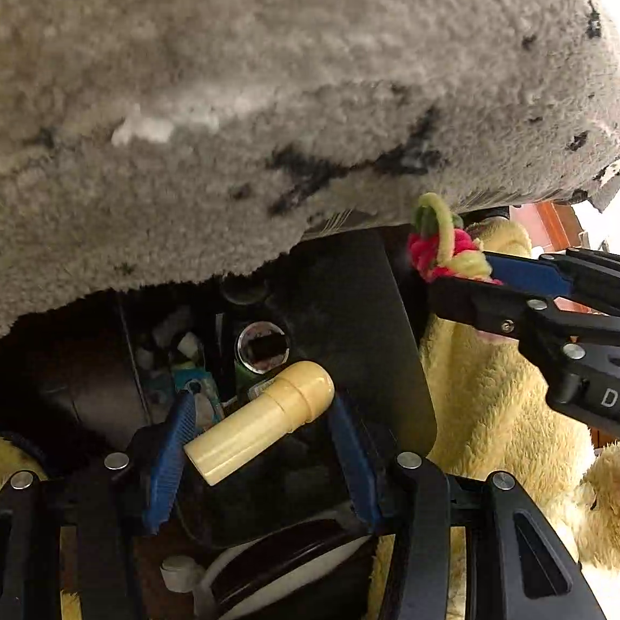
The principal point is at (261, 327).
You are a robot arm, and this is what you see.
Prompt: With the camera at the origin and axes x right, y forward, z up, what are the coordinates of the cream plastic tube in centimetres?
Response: (-0.1, 10.1, -3.5)

